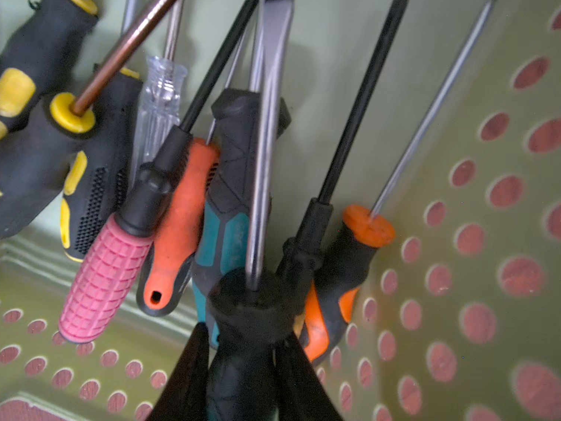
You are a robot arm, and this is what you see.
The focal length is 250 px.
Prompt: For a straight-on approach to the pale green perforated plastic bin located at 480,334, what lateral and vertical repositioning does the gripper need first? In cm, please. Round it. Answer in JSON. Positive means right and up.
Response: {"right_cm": 6, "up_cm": 3}

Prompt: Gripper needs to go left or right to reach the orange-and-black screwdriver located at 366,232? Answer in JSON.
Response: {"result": "right"}

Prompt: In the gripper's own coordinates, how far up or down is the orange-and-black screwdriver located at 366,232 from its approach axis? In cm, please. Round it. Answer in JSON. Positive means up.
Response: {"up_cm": 3}

